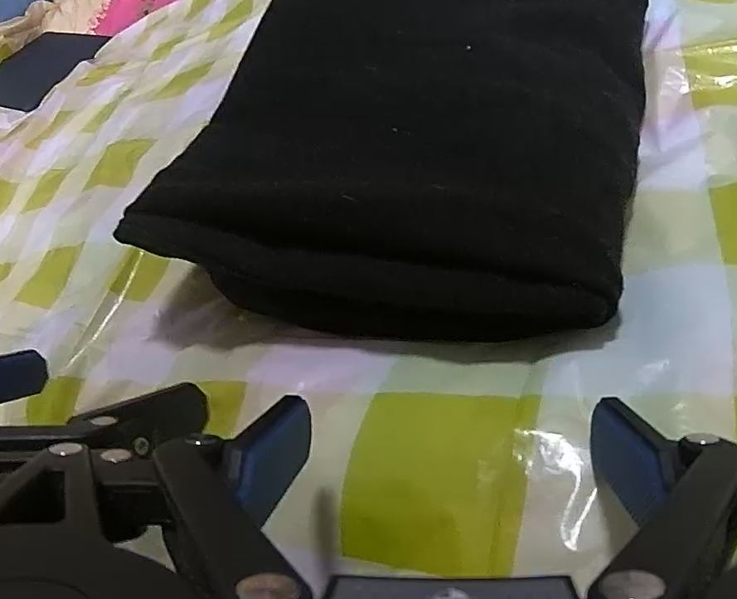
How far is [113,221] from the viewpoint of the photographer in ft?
1.270

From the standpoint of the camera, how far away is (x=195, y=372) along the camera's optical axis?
0.794ft

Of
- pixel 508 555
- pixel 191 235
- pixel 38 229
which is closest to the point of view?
pixel 508 555

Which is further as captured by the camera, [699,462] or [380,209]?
[380,209]

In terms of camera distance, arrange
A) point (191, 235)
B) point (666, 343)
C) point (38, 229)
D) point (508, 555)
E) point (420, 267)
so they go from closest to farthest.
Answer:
point (508, 555) < point (666, 343) < point (420, 267) < point (191, 235) < point (38, 229)

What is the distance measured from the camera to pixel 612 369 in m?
0.165

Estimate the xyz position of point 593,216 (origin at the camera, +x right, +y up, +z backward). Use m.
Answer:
(0.070, 0.026, -0.183)

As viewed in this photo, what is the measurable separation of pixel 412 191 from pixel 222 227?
0.079 m

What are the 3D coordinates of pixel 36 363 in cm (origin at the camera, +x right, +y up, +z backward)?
(-13.6, -2.7, -22.5)

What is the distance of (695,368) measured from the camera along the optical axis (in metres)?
0.153

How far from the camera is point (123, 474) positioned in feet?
0.292

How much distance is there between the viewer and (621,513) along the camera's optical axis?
5.28 inches

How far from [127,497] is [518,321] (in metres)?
0.129

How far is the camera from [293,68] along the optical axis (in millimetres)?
289

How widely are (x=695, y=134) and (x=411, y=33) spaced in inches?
5.47

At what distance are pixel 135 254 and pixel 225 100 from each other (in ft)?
0.343

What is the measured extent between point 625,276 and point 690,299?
0.080ft

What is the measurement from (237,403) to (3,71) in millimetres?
829

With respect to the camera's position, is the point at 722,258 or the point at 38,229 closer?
the point at 722,258

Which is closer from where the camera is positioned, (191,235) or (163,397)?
(163,397)

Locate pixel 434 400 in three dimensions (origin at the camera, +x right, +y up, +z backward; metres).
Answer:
(0.019, -0.030, -0.181)

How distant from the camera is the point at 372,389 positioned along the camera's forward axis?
0.193m

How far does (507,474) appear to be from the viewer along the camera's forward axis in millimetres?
155
